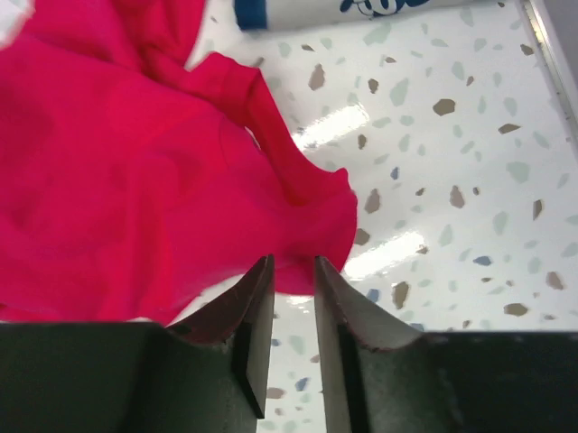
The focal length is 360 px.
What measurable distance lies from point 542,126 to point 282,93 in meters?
0.23

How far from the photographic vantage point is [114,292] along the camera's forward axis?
0.982 feet

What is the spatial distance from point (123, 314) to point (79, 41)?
23.0 cm

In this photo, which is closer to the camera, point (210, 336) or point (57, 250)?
point (210, 336)

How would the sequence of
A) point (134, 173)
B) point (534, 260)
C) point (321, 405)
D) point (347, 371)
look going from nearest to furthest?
point (347, 371) < point (134, 173) < point (534, 260) < point (321, 405)

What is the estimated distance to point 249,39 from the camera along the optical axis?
1.011 ft

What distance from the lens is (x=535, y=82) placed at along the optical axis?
11.87 inches

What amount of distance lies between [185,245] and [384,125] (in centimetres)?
19.8

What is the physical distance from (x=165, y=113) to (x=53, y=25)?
0.394 ft

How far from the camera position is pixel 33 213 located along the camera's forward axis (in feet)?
0.98

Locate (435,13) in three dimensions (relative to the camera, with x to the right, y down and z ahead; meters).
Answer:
(0.119, -0.177, 0.299)

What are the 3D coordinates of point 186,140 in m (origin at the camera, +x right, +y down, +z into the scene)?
(-0.090, -0.067, 0.291)

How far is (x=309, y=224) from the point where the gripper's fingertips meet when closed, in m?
0.14

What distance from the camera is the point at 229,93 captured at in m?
0.29

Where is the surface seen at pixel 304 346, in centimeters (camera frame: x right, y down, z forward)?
(0.8, 11.9, 33.6)

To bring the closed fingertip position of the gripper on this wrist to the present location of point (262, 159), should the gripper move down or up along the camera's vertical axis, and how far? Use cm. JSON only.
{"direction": "up", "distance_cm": 7.0}

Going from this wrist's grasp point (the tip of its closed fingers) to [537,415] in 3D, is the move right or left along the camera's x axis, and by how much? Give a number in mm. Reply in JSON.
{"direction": "right", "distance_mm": 21}

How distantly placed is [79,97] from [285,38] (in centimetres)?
18.0

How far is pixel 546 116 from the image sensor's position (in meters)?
0.30

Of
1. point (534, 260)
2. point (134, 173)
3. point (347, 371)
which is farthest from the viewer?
point (534, 260)

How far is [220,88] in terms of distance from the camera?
0.957 ft

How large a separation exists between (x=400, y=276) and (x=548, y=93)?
204 mm

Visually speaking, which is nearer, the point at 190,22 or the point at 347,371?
the point at 347,371

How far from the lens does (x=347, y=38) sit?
304 mm

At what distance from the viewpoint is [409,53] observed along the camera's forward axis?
303 mm

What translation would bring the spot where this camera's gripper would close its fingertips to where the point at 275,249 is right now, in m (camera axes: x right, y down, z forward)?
(-0.016, 0.004, 0.139)

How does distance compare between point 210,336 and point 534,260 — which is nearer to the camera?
point 210,336
